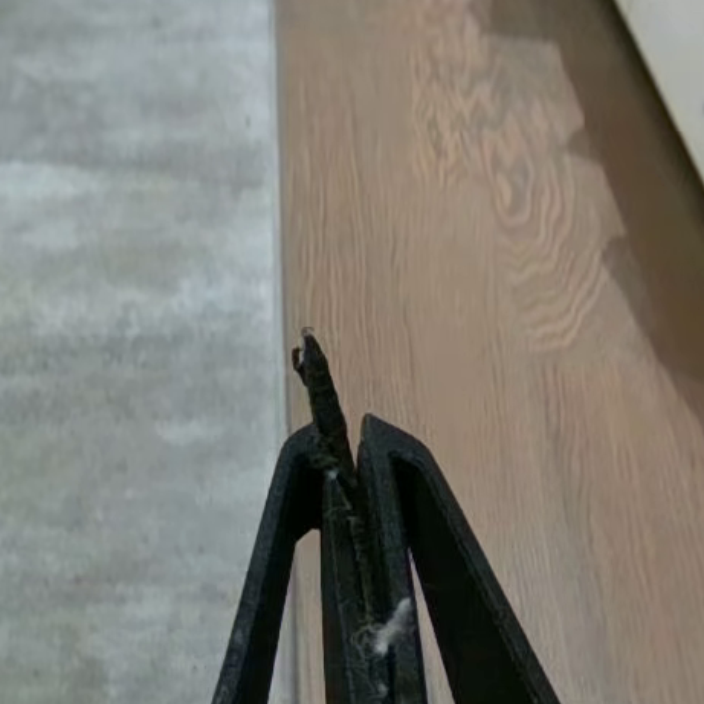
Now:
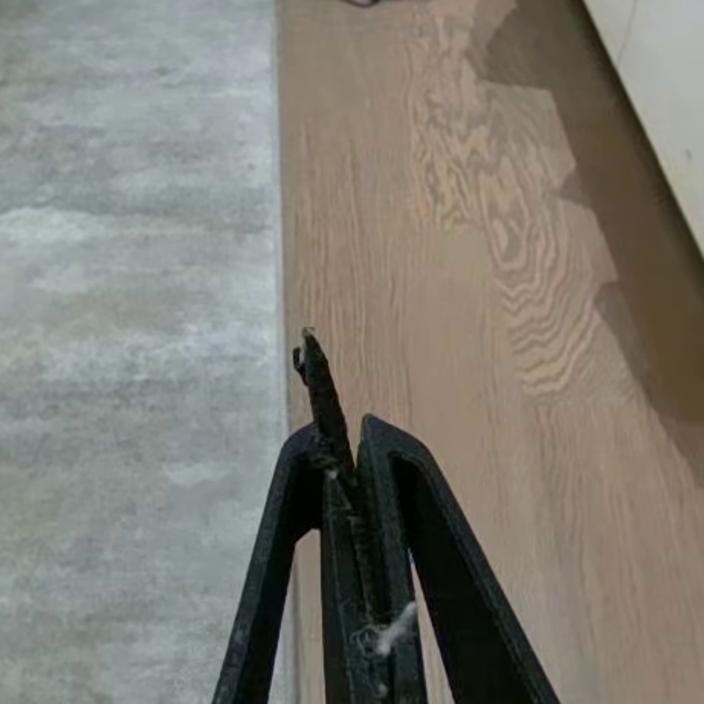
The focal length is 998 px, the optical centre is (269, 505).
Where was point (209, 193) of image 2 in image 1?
[204, 147]
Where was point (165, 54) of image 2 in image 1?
[159, 6]
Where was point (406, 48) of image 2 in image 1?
[408, 1]
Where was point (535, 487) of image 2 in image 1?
[541, 447]
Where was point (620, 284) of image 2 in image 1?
[629, 240]
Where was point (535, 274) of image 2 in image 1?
[540, 230]
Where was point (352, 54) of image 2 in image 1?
[351, 7]
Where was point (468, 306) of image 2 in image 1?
[471, 262]
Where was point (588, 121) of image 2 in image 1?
[595, 75]
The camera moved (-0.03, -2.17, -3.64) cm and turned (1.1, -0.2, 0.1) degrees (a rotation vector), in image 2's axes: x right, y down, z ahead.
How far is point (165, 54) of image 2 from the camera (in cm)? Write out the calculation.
In image 1: (159, 6)
Lens distortion: small
Without the rotation = (159, 6) rotated by (-1.1, 0.2, -0.1) degrees = (163, 30)
Shift in y = 30 − 54 = -24 px
Pixels from centre = 30 − 505 = -475 px
Depth = (focal length × move down − pixels from centre × move ahead) ÷ shift = (998 × (-2.17) − (-475) × (-3.64)) ÷ (-24) = (-2165.66 − 1729) ÷ (-24) = -3894.66 ÷ (-24) = 162.3 cm
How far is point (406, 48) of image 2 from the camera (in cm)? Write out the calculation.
In image 1: (408, 1)
Lens distortion: small
Without the rotation = (408, 1) rotated by (-1.1, 0.2, -0.1) degrees = (409, 24)
Shift in y = 24 − 48 = -24 px
Pixels from centre = 24 − 505 = -481 px
Depth = (focal length × move down − pixels from centre × move ahead) ÷ shift = (998 × (-2.17) − (-481) × (-3.64)) ÷ (-24) = (-2165.66 − 1750.84) ÷ (-24) = -3916.5 ÷ (-24) = 163.2 cm
